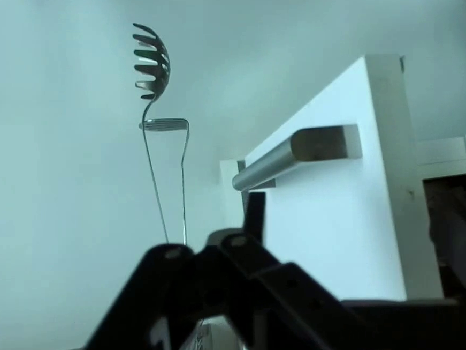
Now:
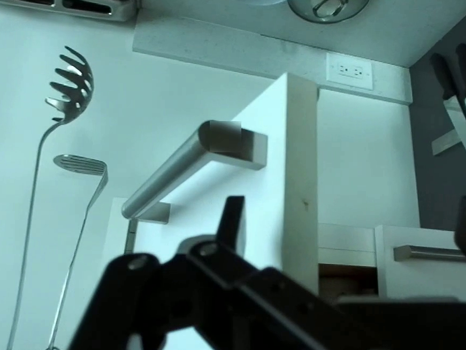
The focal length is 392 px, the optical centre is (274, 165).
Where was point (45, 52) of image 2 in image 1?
[90, 12]
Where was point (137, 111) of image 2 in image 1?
[192, 56]
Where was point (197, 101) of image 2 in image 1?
[246, 30]
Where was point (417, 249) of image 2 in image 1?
out of view
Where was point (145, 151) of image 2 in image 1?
[210, 95]
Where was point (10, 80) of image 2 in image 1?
[68, 53]
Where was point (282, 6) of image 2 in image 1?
out of view
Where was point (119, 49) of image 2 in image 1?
out of view
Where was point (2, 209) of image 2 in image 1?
[104, 176]
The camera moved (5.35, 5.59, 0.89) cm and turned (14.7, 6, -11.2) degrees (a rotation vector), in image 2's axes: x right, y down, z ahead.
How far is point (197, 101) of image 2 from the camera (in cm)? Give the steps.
Match in image 1: (246, 30)
Lens distortion: small
Without the rotation = (246, 30) rotated by (-14.7, -6, 11.2) degrees = (223, 128)
Disparity in y = 128 - 101 = 27 px
Pixels from centre = 128 - 165 = -37 px
Depth = (focal length * move down - pixels from centre * move ahead) / disparity = (392 * 5.59 - (-37) * 0.89) / 27 = (2191.28 - (-32.93)) / 27 = 2224.21 / 27 = 82.4 cm
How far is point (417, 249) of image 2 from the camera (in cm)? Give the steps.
Match in image 1: out of view, so can't triangulate
Depth ≈ 46.7 cm
